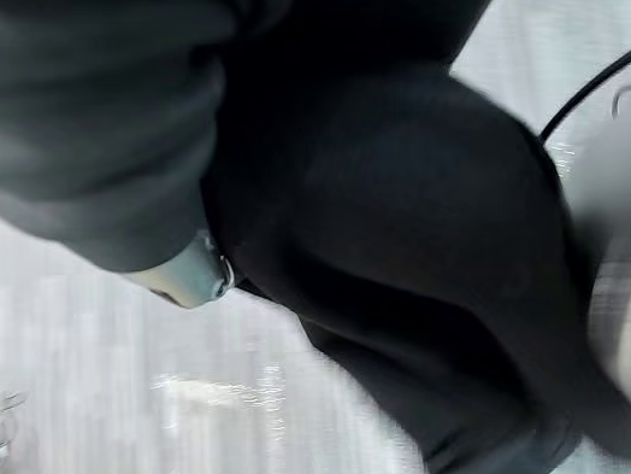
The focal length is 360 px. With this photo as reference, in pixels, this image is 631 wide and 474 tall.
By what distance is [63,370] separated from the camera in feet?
3.75

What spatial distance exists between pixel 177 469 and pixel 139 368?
272mm

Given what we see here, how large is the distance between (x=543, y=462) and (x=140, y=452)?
1.06 m

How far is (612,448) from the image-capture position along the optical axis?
10.6 cm

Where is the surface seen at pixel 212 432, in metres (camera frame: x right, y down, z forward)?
(-0.240, 0.455, 0.800)

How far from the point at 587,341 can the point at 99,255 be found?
4.66 inches

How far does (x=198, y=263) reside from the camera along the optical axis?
84 millimetres

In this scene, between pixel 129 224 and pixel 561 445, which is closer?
pixel 129 224

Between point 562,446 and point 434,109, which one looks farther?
point 562,446

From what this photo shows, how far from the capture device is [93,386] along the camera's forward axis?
1.02 m

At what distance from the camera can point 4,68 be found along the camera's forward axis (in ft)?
0.14

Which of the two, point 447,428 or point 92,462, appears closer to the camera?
point 447,428

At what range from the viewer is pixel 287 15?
6.9cm

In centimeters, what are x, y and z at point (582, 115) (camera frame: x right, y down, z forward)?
(28.5, -12.9, 42.0)

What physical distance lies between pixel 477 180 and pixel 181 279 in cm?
7.2

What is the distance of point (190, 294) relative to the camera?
0.09 metres

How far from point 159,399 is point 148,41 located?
100.9cm

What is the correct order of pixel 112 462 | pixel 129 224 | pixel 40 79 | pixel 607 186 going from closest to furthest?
pixel 40 79
pixel 129 224
pixel 607 186
pixel 112 462

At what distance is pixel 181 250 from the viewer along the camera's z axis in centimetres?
7.8

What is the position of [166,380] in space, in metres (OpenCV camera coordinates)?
(-0.375, 0.361, 0.869)

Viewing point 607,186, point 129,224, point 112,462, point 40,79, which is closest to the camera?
point 40,79

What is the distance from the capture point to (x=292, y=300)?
95mm

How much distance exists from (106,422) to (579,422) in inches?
46.91
